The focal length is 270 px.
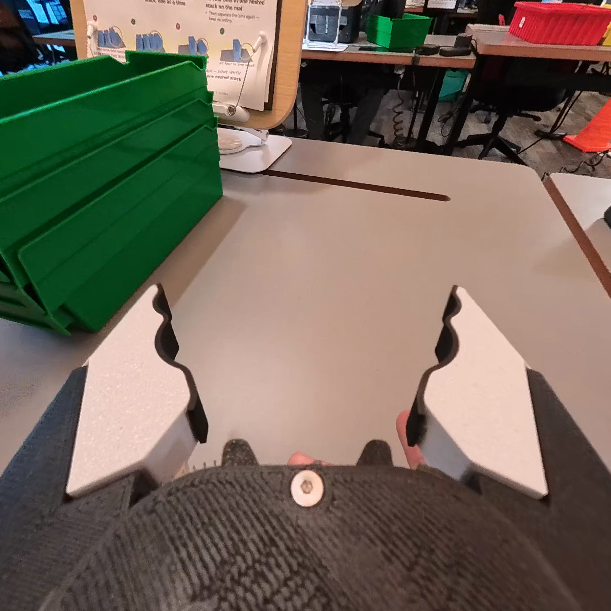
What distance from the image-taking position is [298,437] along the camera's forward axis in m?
0.20

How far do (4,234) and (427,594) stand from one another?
0.824 feet

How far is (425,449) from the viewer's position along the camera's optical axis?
73 mm

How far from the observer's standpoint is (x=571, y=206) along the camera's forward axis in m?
0.41

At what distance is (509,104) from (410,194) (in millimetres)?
1917

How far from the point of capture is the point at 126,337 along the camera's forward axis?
8.9 cm

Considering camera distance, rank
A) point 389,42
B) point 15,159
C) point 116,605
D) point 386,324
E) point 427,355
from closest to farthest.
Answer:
point 116,605
point 15,159
point 427,355
point 386,324
point 389,42

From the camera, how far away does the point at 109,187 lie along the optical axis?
229mm

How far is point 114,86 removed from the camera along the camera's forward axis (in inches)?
8.17

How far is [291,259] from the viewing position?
0.33 metres

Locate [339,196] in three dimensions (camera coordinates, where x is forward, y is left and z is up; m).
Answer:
(0.418, -0.051, 0.169)

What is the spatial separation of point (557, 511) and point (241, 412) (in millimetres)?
192

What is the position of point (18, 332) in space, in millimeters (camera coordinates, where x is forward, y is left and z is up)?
(255, 267, -25)

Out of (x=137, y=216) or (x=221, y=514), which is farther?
(x=137, y=216)

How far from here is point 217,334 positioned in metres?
0.26

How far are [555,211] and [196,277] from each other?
0.51 m

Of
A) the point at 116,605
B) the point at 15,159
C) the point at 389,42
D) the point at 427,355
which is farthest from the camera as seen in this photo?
the point at 389,42

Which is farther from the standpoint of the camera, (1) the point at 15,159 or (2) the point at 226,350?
(2) the point at 226,350

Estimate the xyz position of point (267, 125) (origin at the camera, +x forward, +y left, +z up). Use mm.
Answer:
(370, 54, 249)

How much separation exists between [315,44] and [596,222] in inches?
61.61

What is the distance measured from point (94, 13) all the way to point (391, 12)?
70.05 inches

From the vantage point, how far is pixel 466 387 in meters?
0.07

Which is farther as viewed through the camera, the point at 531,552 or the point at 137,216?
the point at 137,216
